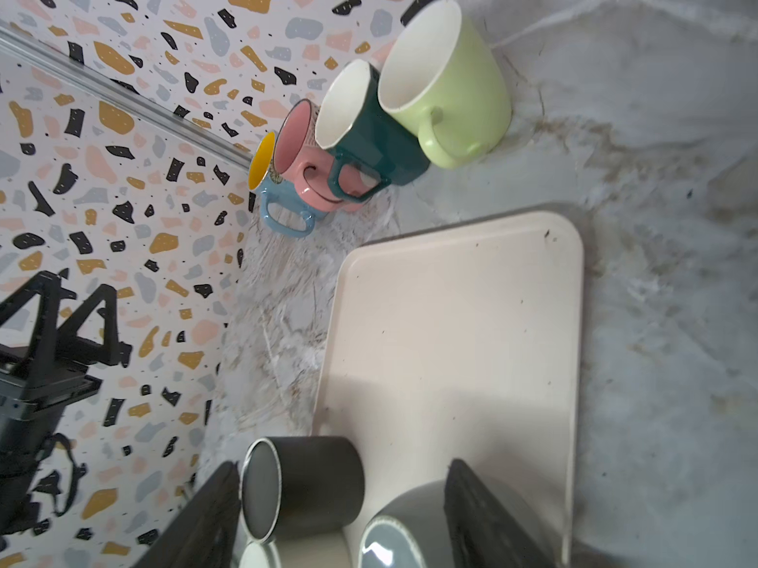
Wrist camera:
A horizontal scan of the image sees the handle at (433, 116) before the blue mug at (273, 188). At which edge, right or left, does the scan finish?
=> left
Would an on-camera flash light the blue mug at (273, 188) less strongly than the handle at (433, 116)?
=> yes
With image x growing to the right, if the target is the handle at (433, 116) and the gripper is at the blue mug at (273, 188), is the error (target x minus gripper x) positive or negative?
=> positive
Imagine walking toward the camera from a point far beyond both objects along its line of sight. Which would you reach first, the handle at (433, 116) or the blue mug at (273, 188)?
=> the blue mug
